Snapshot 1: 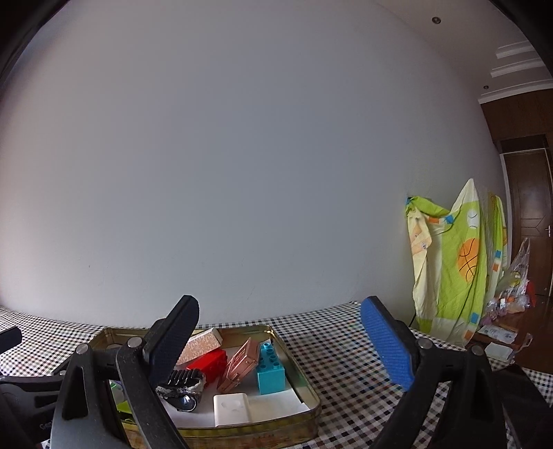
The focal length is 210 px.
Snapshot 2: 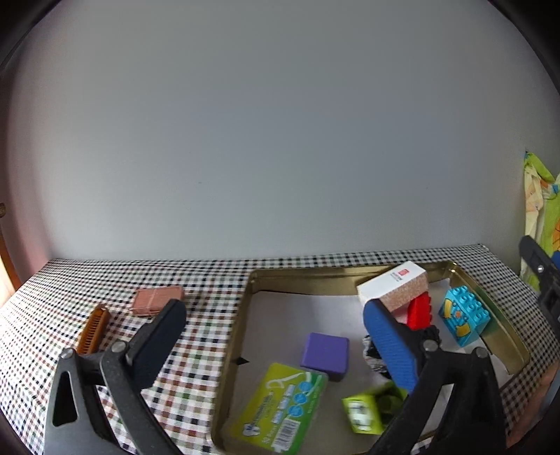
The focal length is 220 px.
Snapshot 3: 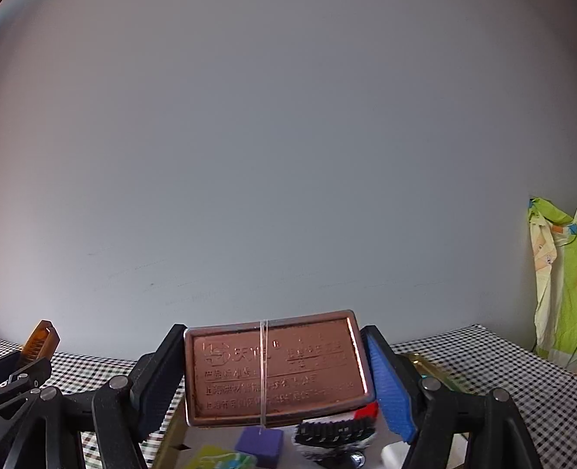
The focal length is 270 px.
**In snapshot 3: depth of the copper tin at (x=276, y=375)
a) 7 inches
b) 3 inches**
b

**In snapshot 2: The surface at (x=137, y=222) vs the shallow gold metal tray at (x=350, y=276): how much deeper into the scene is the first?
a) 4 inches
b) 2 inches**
a

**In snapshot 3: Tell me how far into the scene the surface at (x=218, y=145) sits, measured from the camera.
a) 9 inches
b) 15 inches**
b

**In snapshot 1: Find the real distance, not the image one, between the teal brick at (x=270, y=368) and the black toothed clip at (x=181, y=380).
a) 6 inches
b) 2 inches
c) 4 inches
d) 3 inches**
c

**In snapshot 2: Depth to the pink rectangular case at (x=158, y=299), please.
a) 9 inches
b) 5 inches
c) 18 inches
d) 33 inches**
a

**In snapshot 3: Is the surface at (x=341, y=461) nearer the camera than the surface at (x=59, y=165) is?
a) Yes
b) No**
a

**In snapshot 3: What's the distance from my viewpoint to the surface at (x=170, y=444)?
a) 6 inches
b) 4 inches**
a

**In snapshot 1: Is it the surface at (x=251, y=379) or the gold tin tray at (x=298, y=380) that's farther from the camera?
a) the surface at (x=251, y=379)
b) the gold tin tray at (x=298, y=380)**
a

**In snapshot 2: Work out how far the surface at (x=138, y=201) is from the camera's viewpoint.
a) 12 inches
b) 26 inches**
a

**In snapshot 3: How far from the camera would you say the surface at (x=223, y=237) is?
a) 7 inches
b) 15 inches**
b

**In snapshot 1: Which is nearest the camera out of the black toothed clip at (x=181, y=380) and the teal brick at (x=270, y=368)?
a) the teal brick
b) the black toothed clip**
b

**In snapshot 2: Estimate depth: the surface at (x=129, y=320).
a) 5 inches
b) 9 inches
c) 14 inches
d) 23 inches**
b

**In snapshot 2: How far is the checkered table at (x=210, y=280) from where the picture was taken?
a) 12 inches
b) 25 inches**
a

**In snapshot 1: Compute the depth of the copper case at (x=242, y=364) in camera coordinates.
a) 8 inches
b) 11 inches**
a

